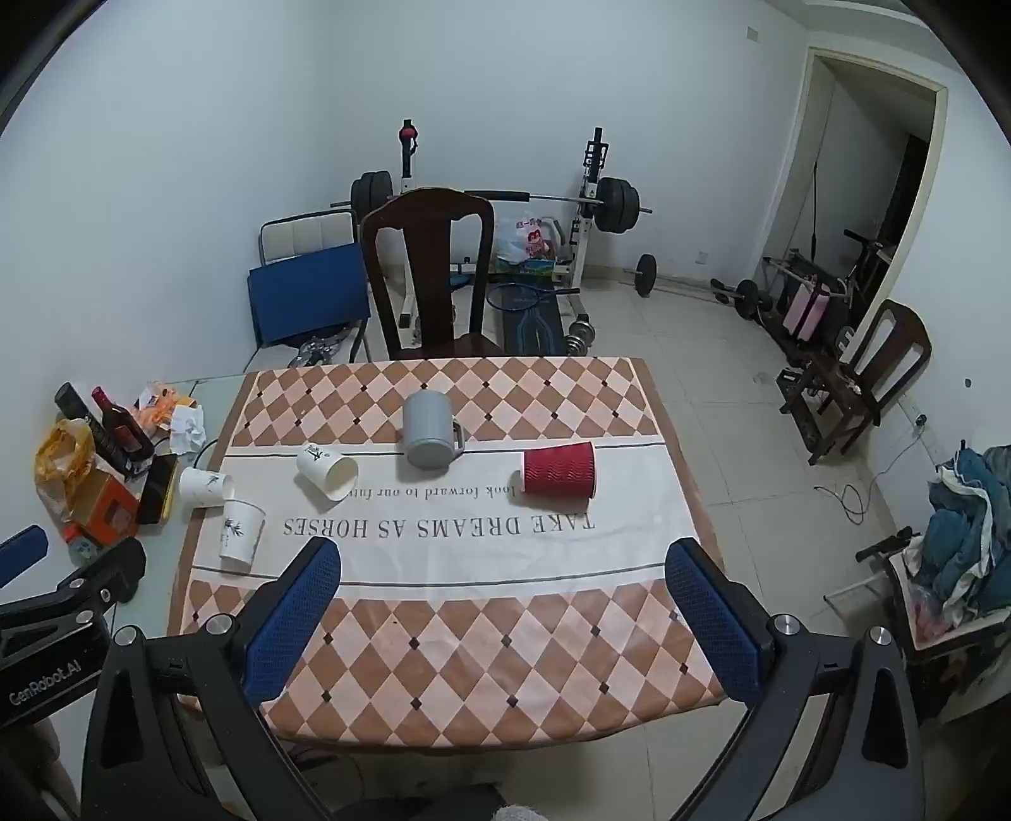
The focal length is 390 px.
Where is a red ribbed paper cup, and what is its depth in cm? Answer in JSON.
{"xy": [563, 472], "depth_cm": 55.8}
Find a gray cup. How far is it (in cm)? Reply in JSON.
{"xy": [433, 437], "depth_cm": 57.6}
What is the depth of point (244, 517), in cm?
47.5
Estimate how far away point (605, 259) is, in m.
2.465
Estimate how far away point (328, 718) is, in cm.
36.0
